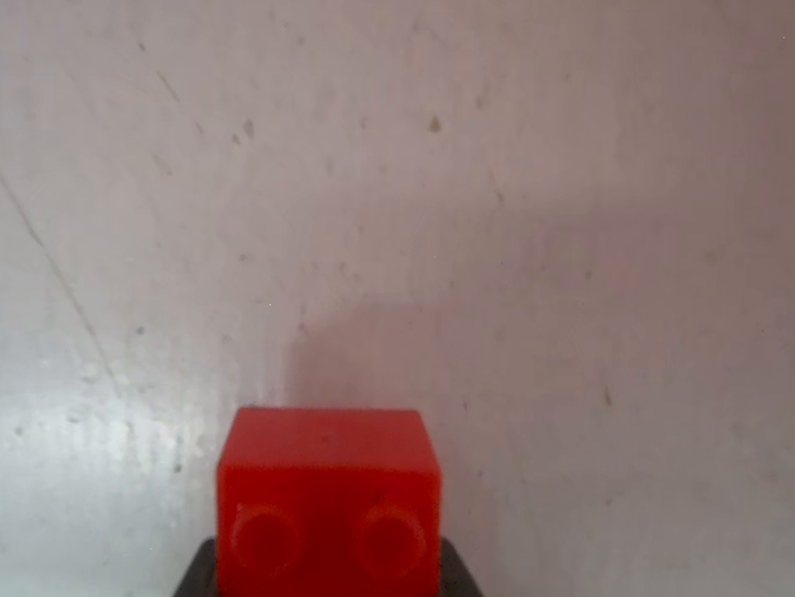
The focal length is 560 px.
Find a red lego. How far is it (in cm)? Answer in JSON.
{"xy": [328, 480], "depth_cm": 7.6}
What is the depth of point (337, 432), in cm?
8.9
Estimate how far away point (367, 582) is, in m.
0.076
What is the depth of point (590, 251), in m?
0.102
